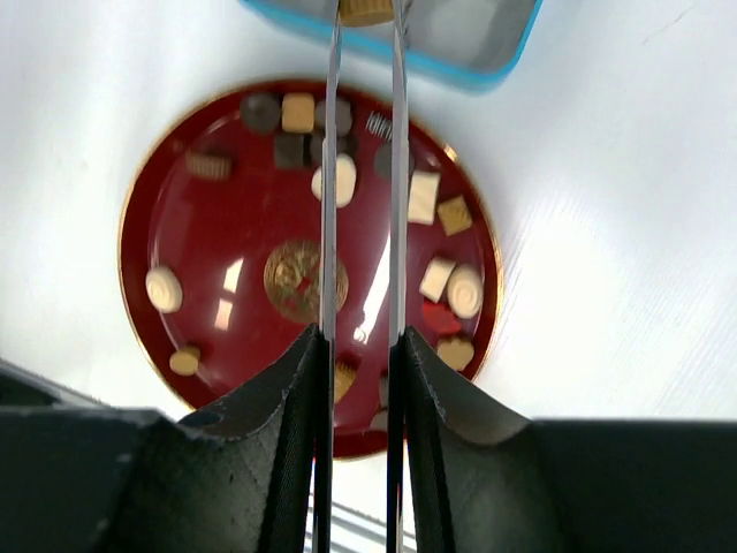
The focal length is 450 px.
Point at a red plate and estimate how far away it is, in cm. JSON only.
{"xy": [219, 233], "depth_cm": 36.3}
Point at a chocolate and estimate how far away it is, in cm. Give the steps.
Pixel: (259, 110)
Opposite edges: (260, 93), (260, 134)
Apparent size = 134 − 93 = 41 px
Actual size ≈ 2.7 cm
Depth = focal length × actual size ÷ apparent size = 450 × 2.7 ÷ 41 = 29.6 cm
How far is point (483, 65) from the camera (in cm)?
29.8
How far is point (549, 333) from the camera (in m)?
0.346
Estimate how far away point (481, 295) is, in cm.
33.3
